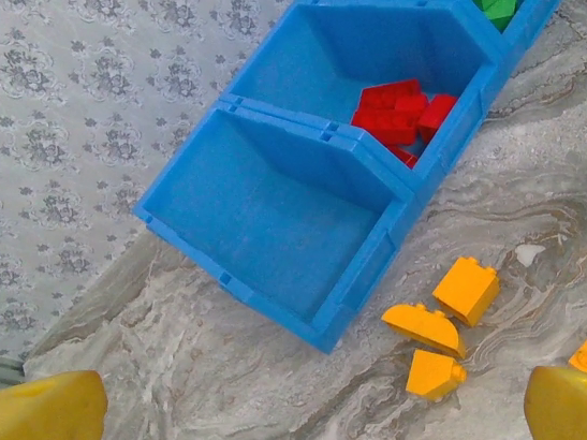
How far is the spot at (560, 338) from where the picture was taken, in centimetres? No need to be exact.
29
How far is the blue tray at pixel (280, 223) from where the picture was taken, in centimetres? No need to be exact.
48
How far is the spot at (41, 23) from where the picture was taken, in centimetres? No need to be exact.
46
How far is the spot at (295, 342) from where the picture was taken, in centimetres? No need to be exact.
40
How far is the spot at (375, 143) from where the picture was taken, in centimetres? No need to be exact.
34
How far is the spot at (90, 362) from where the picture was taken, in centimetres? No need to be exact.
54
